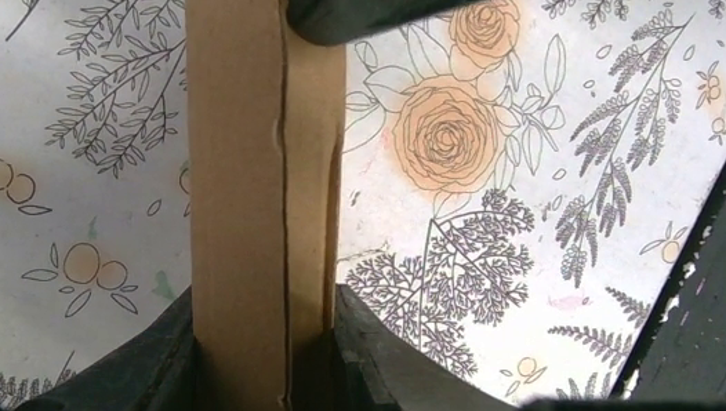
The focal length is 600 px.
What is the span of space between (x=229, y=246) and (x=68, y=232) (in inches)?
4.11

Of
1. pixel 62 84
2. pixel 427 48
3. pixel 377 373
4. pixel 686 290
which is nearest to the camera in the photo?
pixel 377 373

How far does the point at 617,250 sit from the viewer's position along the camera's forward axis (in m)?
0.237

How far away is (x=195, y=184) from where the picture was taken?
97mm

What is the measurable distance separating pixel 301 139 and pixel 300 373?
0.039m

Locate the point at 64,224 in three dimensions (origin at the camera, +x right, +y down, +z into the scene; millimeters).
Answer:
(-92, 6, 173)

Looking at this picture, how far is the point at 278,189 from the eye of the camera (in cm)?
9.1

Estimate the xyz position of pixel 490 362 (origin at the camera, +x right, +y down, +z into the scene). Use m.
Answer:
(0.046, 0.057, 0.223)

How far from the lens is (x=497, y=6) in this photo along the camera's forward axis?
0.216 metres

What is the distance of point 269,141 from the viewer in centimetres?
8.9

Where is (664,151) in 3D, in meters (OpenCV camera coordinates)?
(0.113, -0.020, 0.242)

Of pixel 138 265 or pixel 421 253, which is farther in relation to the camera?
pixel 421 253

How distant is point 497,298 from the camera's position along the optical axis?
222mm

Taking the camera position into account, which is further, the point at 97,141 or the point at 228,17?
the point at 97,141

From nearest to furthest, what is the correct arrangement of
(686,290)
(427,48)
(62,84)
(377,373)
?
(377,373) → (62,84) → (427,48) → (686,290)

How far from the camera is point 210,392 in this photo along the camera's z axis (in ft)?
0.322

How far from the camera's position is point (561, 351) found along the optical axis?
0.232m

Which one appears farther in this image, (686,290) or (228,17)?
(686,290)

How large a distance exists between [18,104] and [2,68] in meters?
0.011

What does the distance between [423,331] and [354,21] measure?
155mm

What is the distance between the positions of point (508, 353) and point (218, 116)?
0.551 feet

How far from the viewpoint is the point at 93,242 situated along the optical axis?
0.176 m

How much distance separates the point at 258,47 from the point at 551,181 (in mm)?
163
